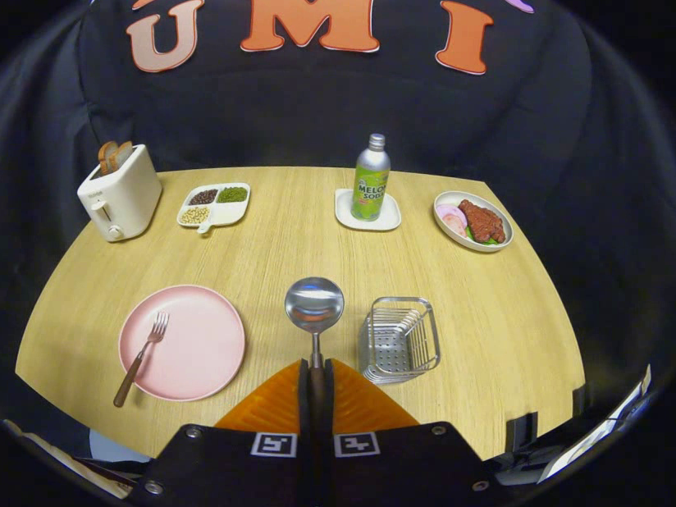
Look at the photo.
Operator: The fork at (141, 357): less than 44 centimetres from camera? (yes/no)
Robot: Yes
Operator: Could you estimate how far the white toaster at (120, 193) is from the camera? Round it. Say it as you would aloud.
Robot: Thirty-seven centimetres
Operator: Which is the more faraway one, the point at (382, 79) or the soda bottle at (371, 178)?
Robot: The point at (382, 79)
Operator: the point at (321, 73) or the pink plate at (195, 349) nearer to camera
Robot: The pink plate at (195, 349)
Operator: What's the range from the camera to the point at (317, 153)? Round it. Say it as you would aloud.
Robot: Seventy-four centimetres
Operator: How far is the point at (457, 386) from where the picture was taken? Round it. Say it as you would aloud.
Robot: Thirty centimetres
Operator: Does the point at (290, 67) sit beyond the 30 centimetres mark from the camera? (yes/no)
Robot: Yes
